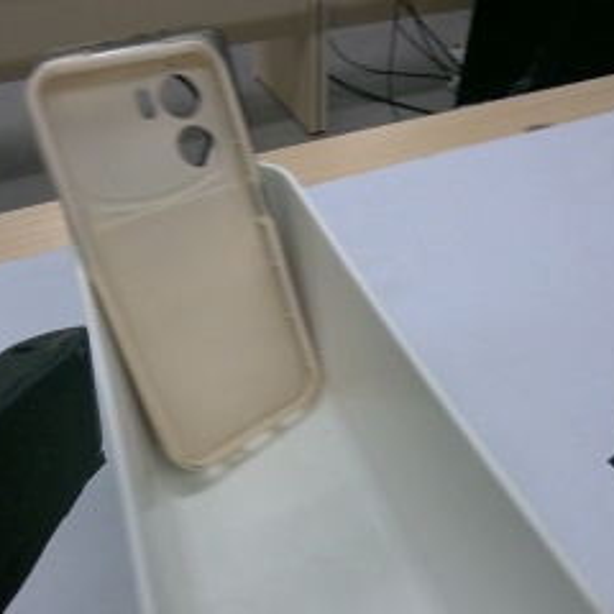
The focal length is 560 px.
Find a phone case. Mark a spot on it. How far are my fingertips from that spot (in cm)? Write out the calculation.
Where the fingertips would meet: at (364, 339), depth ≈ 11.2 cm
Phone case: at (136, 113), depth ≈ 21.9 cm
Forward = object depth − fingertip depth = 21.9 − 11.2 = 10.7 cm
Right of the fingertips ≈ -8.0 cm
Down from the fingertips ≈ -8.3 cm
Total distance = √(forward² + right² + down²) = √(10.7² + (-8.0)² + (-8.3)²) = 15.7 cm
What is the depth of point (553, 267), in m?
0.348
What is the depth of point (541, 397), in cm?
27.5
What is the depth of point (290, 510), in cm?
23.2
